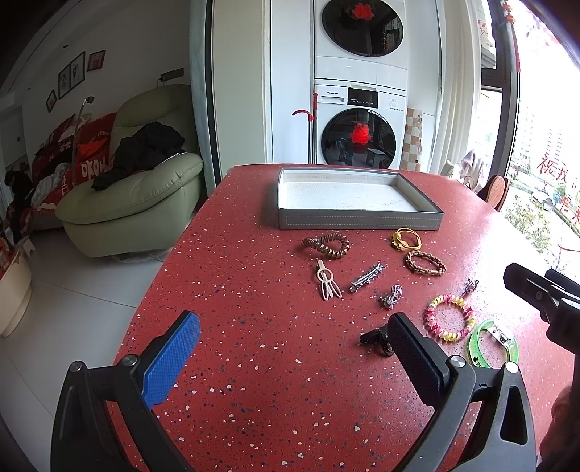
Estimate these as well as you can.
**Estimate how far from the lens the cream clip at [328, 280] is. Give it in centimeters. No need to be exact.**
26 cm

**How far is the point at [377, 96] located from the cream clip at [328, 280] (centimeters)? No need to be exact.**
134 cm

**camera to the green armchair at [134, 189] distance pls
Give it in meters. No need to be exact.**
0.82 m

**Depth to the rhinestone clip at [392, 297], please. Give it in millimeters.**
221 mm

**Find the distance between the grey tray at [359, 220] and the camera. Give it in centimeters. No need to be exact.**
33 cm

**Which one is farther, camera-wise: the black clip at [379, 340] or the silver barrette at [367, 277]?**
the silver barrette

